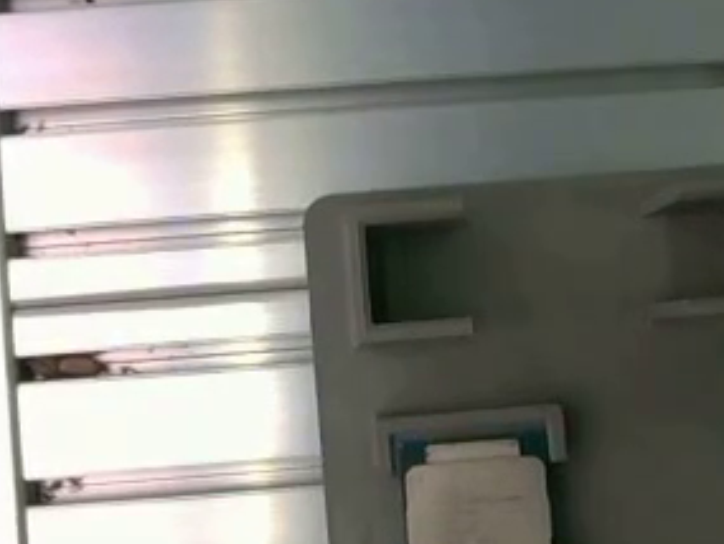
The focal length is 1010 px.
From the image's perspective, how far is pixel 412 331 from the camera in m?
0.28

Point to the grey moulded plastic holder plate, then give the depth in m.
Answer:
(666,448), 0.313 m

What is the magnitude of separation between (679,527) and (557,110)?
0.14 meters

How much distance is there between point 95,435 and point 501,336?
0.438 feet

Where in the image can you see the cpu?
[481, 524]

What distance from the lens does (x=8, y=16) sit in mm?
330

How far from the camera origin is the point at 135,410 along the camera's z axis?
32.4 cm

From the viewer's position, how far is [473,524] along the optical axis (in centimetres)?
29.9

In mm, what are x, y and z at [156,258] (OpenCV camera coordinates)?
(-66, -4, 327)

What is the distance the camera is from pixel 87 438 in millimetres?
324

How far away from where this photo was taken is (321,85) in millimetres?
326

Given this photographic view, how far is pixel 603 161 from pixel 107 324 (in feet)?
0.55

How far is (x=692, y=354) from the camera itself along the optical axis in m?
0.31

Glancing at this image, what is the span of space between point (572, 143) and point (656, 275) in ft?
0.17

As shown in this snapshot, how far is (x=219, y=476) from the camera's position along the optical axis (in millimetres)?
323

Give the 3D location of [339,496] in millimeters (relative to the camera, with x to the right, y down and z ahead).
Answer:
(-7, 71, 314)
